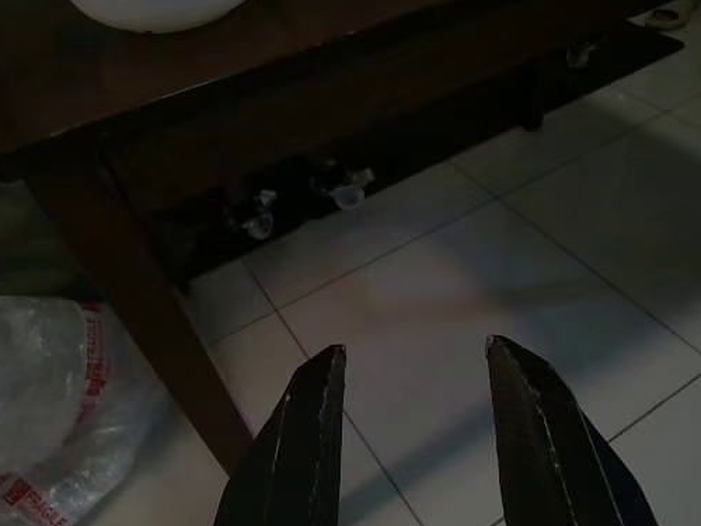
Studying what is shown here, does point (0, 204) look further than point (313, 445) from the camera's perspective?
Yes

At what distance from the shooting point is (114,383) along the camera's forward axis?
848 mm

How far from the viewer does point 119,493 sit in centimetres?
83.6

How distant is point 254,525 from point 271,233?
44.76 inches

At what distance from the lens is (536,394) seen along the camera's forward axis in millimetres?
86

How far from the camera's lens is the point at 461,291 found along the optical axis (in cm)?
103.2

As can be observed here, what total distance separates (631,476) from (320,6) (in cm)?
33.4

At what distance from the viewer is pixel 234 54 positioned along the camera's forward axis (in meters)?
0.315

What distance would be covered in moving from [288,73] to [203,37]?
0.204ft

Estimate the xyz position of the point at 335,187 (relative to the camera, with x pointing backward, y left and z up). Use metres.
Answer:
(-1.169, 0.030, 0.152)

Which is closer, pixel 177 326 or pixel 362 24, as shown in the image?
pixel 362 24

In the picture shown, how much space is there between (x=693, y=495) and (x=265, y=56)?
0.795 metres

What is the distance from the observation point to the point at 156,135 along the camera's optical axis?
0.302 m

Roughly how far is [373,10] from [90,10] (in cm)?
15.9

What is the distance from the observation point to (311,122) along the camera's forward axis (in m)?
0.345

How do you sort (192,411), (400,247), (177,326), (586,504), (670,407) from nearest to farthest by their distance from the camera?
(586,504) < (177,326) < (192,411) < (670,407) < (400,247)

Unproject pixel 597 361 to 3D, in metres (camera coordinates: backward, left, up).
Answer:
(-0.899, -0.402, -0.160)

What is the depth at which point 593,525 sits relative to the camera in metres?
0.064

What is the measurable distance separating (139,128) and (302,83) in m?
0.091

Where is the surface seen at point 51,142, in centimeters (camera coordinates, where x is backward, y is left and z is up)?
(-27.5, 14.2, 5.7)

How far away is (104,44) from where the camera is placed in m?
0.348

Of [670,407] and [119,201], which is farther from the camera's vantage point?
[670,407]

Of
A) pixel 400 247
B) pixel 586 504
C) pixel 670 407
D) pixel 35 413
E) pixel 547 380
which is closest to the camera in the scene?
pixel 586 504
